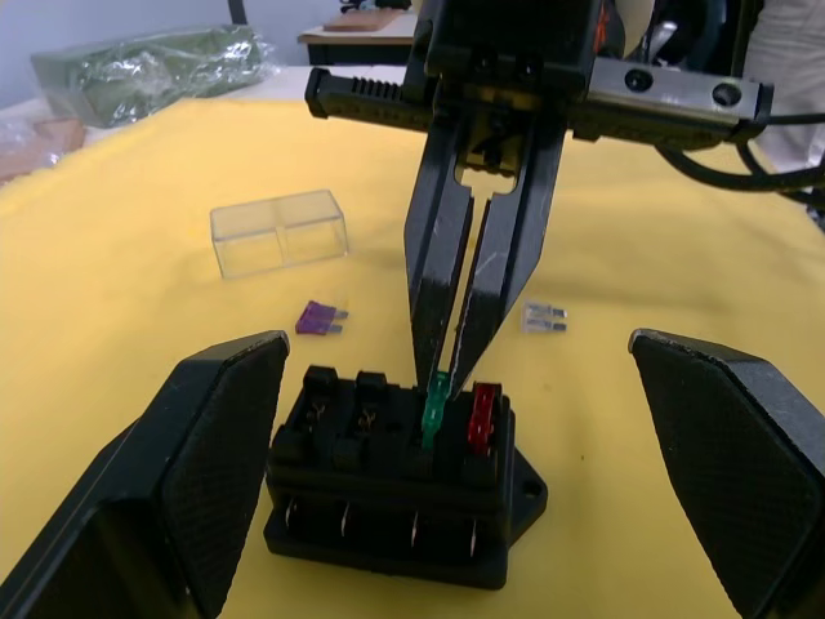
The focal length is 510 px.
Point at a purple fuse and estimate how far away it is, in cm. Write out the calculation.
Position in the image: (319, 317)
Endpoints: (299, 317), (346, 317)
Size in the image = 346 - 299 = 47 px
Actual size ≈ 2.0 cm
Distance = focal length · actual size / size in the image = 510 · 2.0 / 47 = 21.7 cm
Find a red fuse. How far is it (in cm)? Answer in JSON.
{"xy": [482, 415], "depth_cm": 12.8}
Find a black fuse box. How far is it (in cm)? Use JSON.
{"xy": [398, 495], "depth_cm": 12.4}
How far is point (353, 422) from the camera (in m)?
0.140
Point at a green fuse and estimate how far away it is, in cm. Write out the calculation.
Position in the image: (436, 408)
Endpoints: (424, 445), (443, 372)
Size in the image = √((443 - 424)² + (445 - 372)²) = 75 px
Actual size ≈ 1.9 cm
Distance = focal length · actual size / size in the image = 510 · 1.9 / 75 = 12.9 cm
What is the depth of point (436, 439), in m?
0.130
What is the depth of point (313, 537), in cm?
13.2
